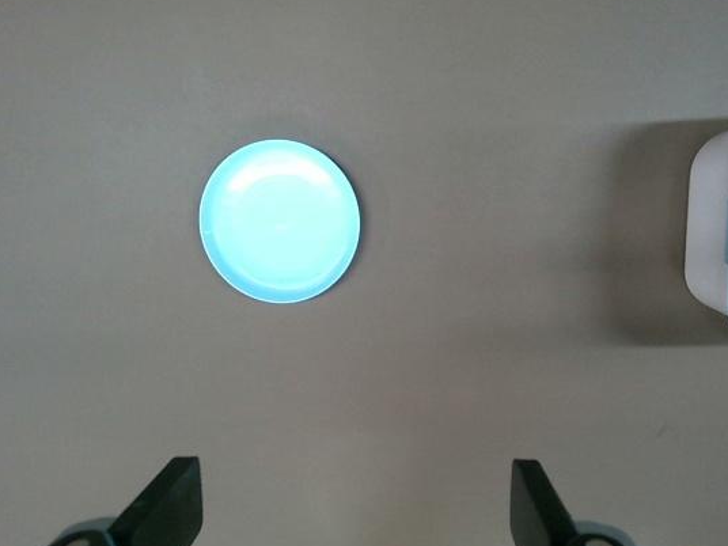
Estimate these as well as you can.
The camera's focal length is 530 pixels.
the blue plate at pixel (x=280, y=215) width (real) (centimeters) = 18.2
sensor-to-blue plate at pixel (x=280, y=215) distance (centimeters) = 60.5
